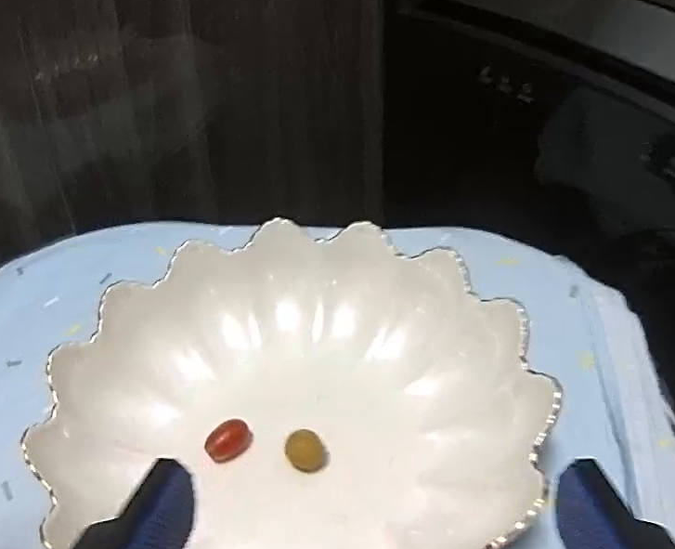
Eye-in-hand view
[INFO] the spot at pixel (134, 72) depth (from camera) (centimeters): 55.5
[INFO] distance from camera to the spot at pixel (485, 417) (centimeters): 30.9
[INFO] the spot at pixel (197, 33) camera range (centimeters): 56.9
